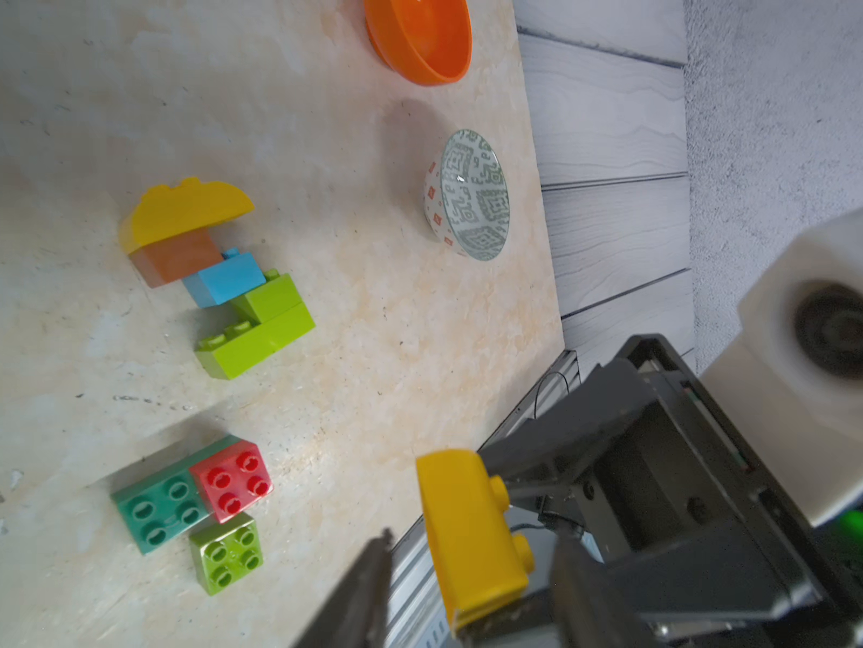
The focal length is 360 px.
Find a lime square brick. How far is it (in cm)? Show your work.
Pixel: (226, 545)
Edge pixels: (215, 525), (239, 579)
Span in the image = √((239 - 215)² + (579 - 525)²) = 59 px
Actual span ≈ 3.7 cm
Depth = focal length × actual span / span in the image = 360 × 3.7 / 59 = 22.6 cm
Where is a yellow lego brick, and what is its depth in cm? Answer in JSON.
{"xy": [187, 208], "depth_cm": 19.0}
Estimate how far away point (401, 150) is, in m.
0.348
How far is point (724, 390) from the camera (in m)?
0.122
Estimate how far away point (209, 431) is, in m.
0.229
